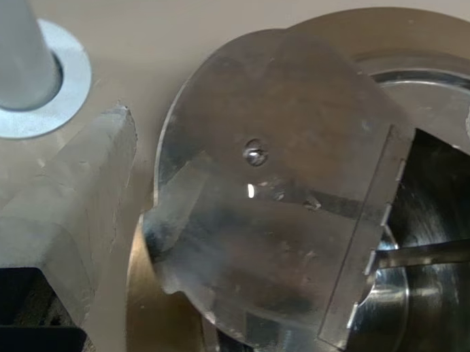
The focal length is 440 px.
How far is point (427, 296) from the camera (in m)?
0.218
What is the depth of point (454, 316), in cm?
21.6
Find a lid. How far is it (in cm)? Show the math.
Pixel: (286, 134)
Endpoints: (231, 336), (313, 39)
Size in pixels = √((313 − 231)² + (336 − 39)²) = 308 px
True size ≈ 13.2 cm
Depth = focal length × true size / size in pixels = 440 × 13.2 / 308 = 18.9 cm
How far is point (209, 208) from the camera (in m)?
0.167
